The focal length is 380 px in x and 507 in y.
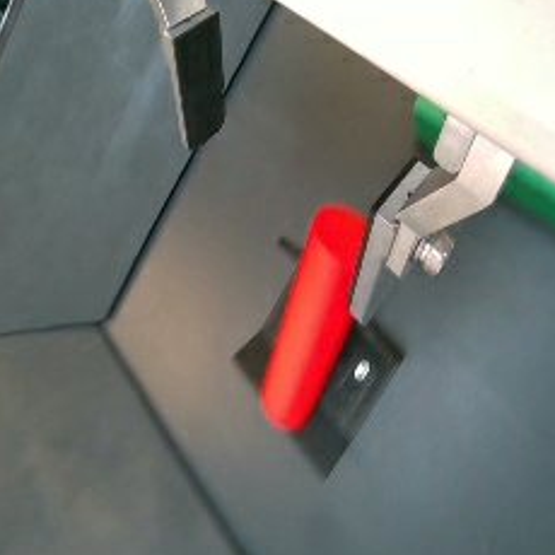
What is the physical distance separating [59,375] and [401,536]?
393 mm

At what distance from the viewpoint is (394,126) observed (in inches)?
14.34

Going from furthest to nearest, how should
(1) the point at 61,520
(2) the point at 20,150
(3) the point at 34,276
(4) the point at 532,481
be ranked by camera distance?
(3) the point at 34,276 → (2) the point at 20,150 → (1) the point at 61,520 → (4) the point at 532,481

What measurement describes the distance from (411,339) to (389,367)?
28 mm

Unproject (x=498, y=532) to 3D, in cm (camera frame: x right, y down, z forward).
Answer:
(17.8, 15.5, 31.2)

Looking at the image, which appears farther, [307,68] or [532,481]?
[307,68]

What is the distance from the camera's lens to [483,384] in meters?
0.323

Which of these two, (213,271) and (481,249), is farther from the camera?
(213,271)

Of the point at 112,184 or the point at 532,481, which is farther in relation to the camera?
the point at 112,184

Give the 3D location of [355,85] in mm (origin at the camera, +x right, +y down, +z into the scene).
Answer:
(78, -145, 380)

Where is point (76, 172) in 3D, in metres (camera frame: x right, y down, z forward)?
(-0.229, -0.089, 0.414)

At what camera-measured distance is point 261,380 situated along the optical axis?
36.1 cm

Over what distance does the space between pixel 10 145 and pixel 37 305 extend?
0.144m

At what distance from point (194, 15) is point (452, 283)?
0.282m

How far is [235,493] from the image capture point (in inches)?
15.58

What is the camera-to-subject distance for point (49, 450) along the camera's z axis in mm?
394

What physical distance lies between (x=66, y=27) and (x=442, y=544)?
51.3 cm

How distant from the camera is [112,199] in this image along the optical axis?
1.412 ft

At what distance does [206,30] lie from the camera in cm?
13.9

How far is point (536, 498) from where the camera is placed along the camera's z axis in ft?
0.999

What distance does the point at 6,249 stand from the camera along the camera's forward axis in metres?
0.419

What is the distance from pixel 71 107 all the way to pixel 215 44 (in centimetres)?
32.9

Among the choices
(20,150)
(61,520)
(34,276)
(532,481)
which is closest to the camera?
(532,481)
